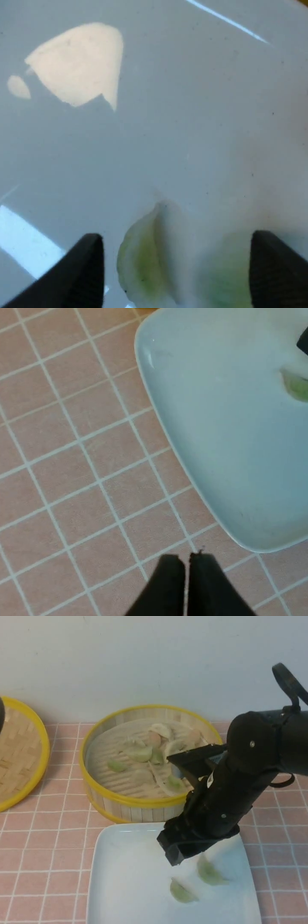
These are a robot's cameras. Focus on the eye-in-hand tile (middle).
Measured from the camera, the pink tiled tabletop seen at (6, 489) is 38.5 centimeters away.
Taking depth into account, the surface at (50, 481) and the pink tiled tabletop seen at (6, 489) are 3.6 centimeters apart.
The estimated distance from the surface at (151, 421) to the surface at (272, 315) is 15.2 centimeters.
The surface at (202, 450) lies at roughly 39.4 centimeters from the camera.
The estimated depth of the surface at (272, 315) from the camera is 41.8 centimeters.
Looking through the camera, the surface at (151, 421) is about 40.2 centimeters away.
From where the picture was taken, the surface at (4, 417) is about 39.5 centimeters away.
